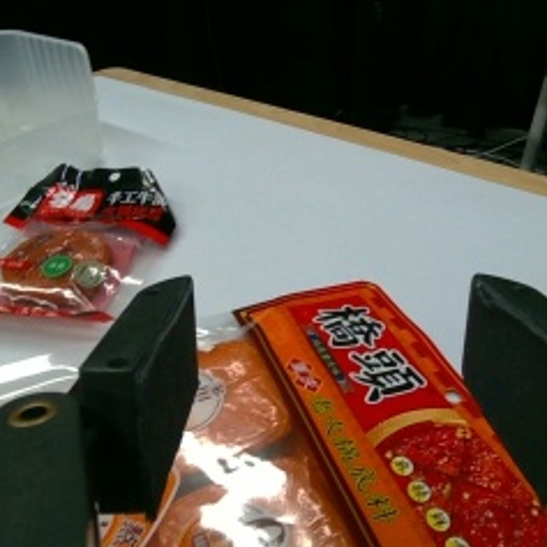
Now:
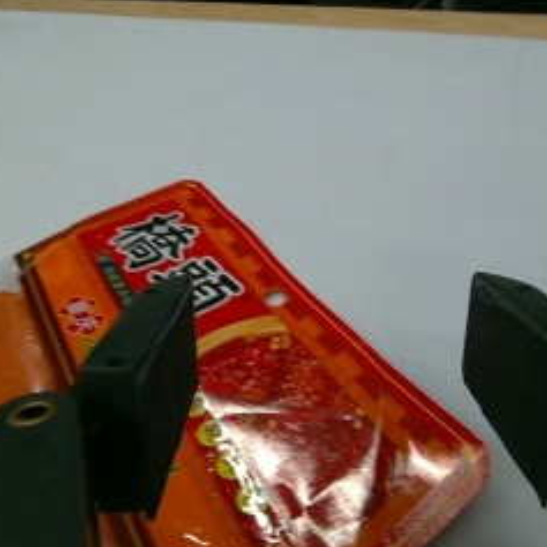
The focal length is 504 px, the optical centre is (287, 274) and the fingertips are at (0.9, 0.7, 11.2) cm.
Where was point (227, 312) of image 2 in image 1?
[416, 399]
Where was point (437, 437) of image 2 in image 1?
out of view
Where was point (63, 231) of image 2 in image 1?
[272, 301]
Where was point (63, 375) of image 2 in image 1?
[301, 419]
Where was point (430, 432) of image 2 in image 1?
out of view
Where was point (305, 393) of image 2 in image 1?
[489, 477]
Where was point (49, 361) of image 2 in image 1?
[286, 405]
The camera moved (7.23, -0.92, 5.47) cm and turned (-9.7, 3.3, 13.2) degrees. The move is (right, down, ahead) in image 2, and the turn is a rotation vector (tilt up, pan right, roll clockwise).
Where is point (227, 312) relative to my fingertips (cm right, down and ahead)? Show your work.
In image 1: (416, 399)
Lens distortion: small
Corrected for the turn = (416, 399) rotated by (9.7, -3.3, -13.2) degrees = (398, 283)
Shift in x = 398 - 227 = 171 px
Pixels from centre = 398 - 287 = 111 px
Depth = (focal length * move right - pixels from centre * move ahead) / shift = (504 * 7.23 - 111 * 5.47) / 171 = (3643.92 - 607.17) / 171 = 3036.75 / 171 = 17.8 cm
Right of the camera = (x - centre x) * depth / focal length = (227 - 287) * 17.8 / 504 = -2.1 cm
Down from the camera = (y - centre y) * depth / focal length = (312 - 274) * 17.8 / 504 = 1.3 cm
Offset = (right, down, depth) - fingertips = (-2.1, 1.3, 17.8) - (0.9, 0.7, 11.2) = (-3.0, 0.6, 6.6) cm
Is that point where the fingertips would close? no
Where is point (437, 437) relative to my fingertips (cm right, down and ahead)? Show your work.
In image 1: out of view, so can't triangulate
Depth by eye ~ 13.3 cm
Right of the camera = (x - centre x) * depth / focal length = (437 - 287) * 13.3 / 504 = 4.0 cm
Down from the camera = (y - centre y) * depth / focal length = (437 - 274) * 13.3 / 504 = 4.3 cm
Offset = (right, down, depth) - fingertips = (4.0, 4.3, 13.3) - (0.9, 0.7, 11.2) = (3.1, 3.6, 2.1) cm
Is that point where the fingertips would close? no
